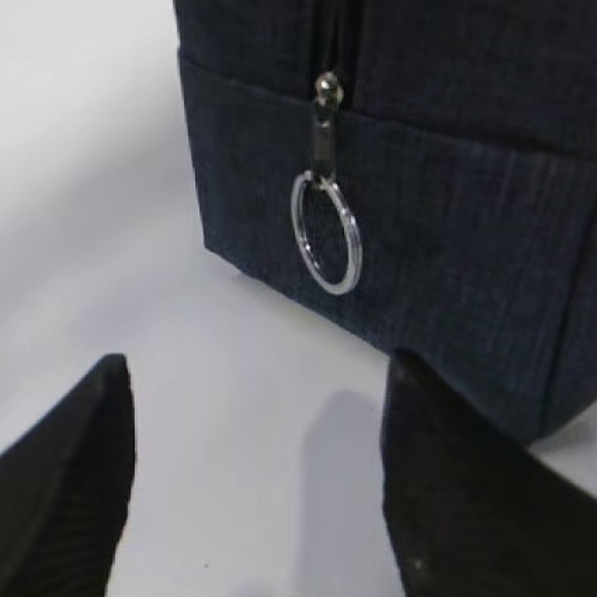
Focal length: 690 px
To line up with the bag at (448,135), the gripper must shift right.
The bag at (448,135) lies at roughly 13.9 centimeters from the camera.
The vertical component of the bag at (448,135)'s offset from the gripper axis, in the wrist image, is 3.7 centimeters up.
